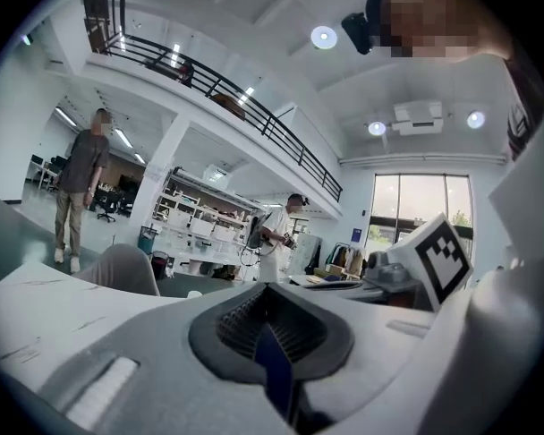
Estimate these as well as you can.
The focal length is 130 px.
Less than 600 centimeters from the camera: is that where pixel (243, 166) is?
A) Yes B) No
A
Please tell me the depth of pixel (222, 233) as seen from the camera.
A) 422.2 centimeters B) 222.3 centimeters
B
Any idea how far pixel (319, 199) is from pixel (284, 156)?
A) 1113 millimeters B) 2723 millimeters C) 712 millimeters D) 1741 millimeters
D
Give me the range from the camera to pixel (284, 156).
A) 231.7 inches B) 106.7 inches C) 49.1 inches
B
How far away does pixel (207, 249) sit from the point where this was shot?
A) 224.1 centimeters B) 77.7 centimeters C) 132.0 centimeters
A
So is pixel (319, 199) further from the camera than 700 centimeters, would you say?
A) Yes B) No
B
